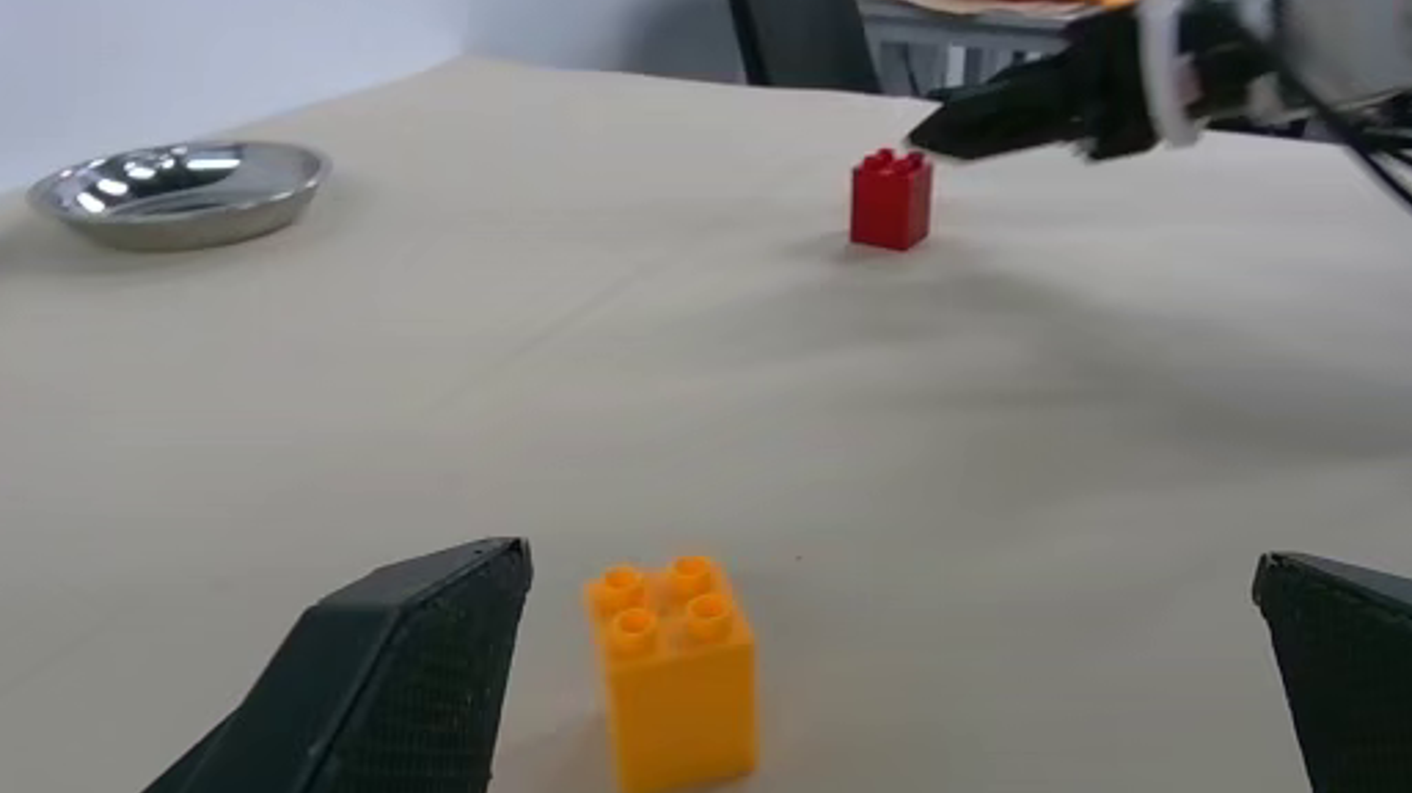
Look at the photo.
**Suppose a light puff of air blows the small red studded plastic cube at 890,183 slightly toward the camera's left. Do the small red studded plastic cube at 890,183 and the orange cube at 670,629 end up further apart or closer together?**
closer together

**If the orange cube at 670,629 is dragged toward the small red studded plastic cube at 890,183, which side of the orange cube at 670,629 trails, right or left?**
left

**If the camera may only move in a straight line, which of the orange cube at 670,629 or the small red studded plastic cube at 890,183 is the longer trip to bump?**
the small red studded plastic cube

